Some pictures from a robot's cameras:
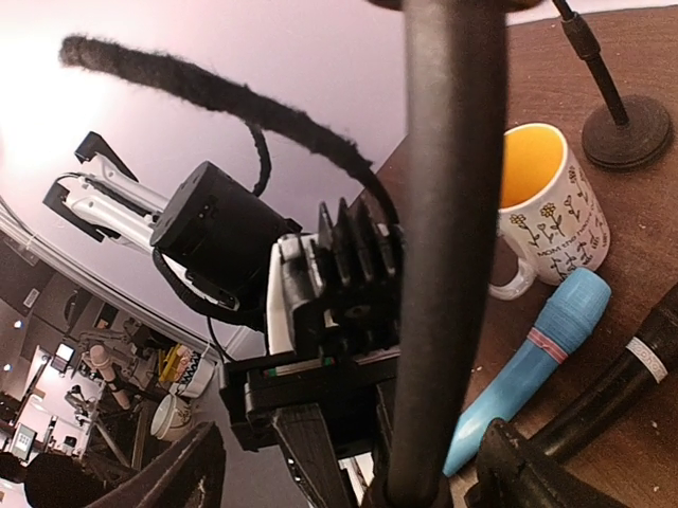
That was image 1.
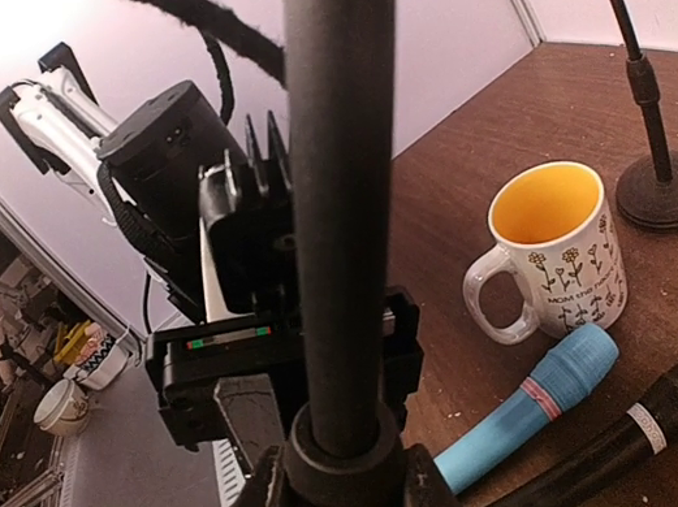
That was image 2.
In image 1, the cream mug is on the right.
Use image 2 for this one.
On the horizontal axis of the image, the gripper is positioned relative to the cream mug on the left.
